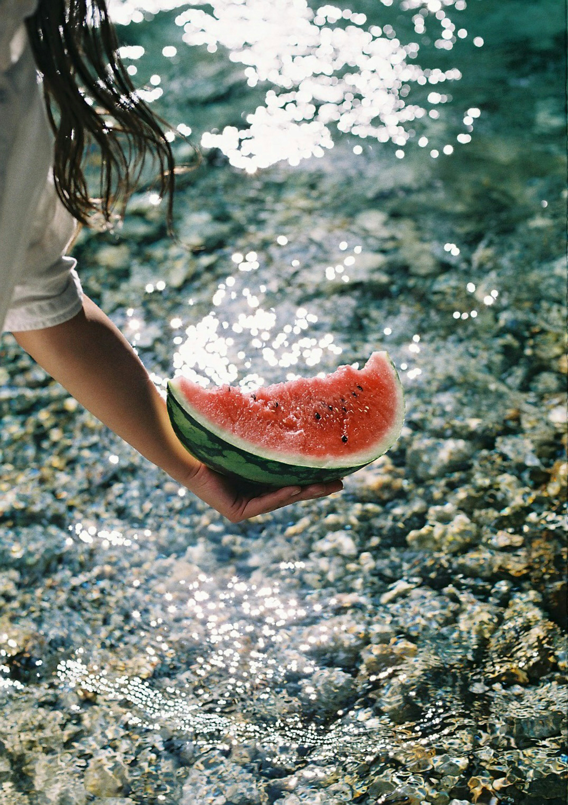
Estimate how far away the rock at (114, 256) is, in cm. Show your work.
Edges: (95, 256), (130, 256)
Physical span ≈ 15.5 cm
Span in the image = 130 - 95 = 35 px
Focal length ≈ 720 px
Distance from the camera = focal length × physical span / span in the image = 720 × 15.5 / 35 = 318.9 cm
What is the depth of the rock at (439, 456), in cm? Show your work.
Edges: (406, 463), (472, 449)
Physical span ≈ 23.3 cm
Span in the image = √((472 - 406)² + (463 - 449)²) = 67 px
Distance from the camera = focal length × physical span / span in the image = 720 × 23.3 / 67 = 250.4 cm
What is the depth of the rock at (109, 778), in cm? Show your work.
Edges: (83, 778), (127, 778)
Physical span ≈ 10.5 cm
Span in the image = 127 - 83 = 44 px
Distance from the camera = focal length × physical span / span in the image = 720 × 10.5 / 44 = 171.8 cm
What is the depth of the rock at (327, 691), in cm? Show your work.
Edges: (298, 696), (356, 696)
Physical span ≈ 15.4 cm
Span in the image = 356 - 298 = 58 px
Distance from the camera = focal length × physical span / span in the image = 720 × 15.4 / 58 = 191.2 cm
